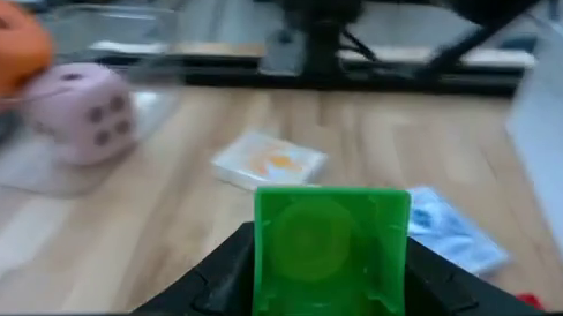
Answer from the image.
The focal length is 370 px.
How far away from the viewer does pixel <299, 22> sit? -> In this image, the depth of pixel <299, 22> is roughly 48.9 centimetres.
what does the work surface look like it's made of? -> light wood, or a wood-look finish
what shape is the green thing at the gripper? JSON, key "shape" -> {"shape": "boxy block with a roughly square face"}
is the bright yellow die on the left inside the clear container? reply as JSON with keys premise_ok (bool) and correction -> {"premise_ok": false, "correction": "The die on the left is pale pink, not bright yellow; it's in or behind something clear."}
